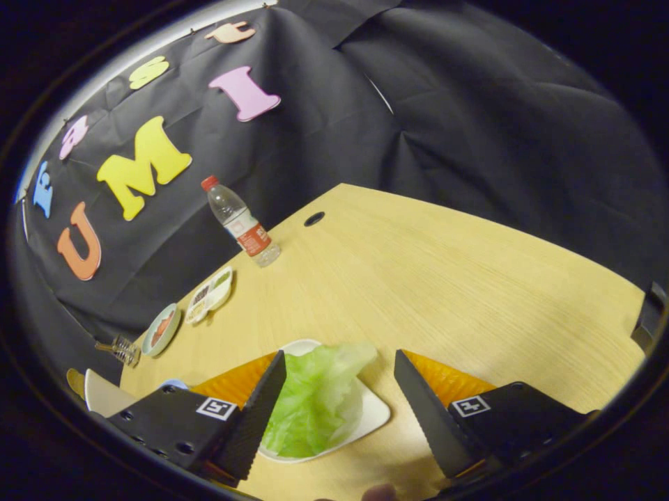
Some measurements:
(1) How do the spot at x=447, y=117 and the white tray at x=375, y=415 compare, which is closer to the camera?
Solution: white tray at x=375, y=415
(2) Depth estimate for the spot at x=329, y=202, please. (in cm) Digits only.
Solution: 57.8
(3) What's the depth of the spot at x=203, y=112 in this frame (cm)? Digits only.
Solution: 53.2
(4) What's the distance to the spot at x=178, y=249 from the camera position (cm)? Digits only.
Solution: 66.5
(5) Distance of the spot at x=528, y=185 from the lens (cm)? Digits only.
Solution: 40.3
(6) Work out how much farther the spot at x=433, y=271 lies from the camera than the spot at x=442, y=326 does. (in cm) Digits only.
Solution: 5.7
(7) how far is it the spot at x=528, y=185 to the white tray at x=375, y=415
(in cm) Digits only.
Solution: 66.4
